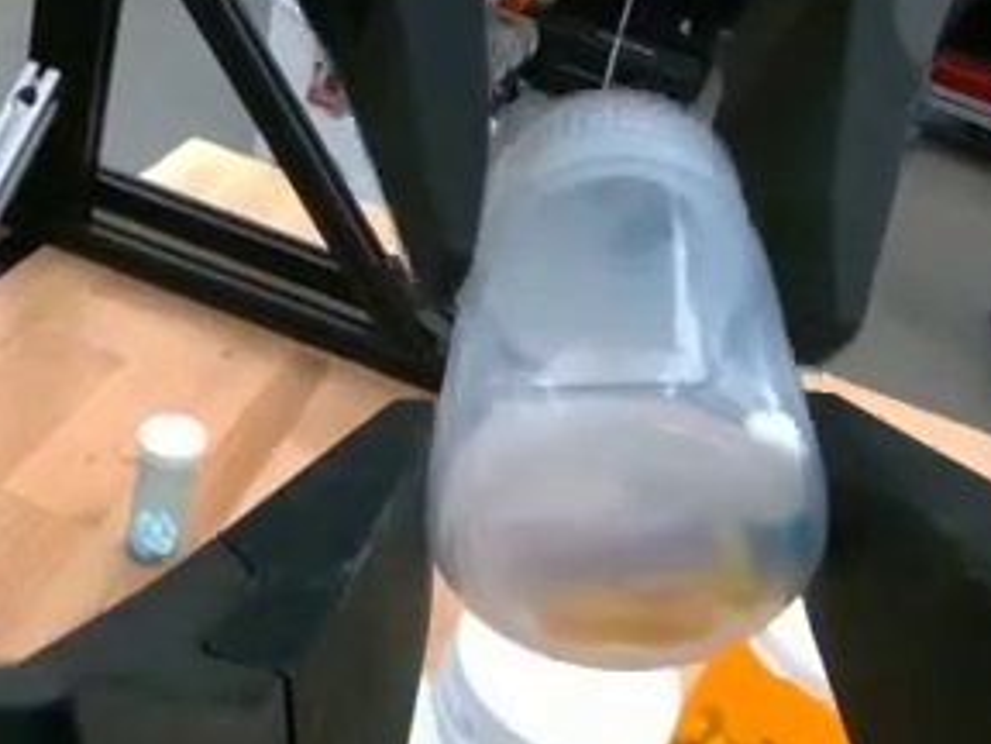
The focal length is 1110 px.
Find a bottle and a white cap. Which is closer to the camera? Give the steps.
Bottle: at (624, 463), depth ≈ 8.6 cm
White cap: at (173, 442), depth ≈ 44.0 cm
Depths: 8.6 < 44.0
Closer: bottle
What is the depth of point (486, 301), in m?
0.102
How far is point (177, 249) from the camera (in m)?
0.638
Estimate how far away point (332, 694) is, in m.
0.067
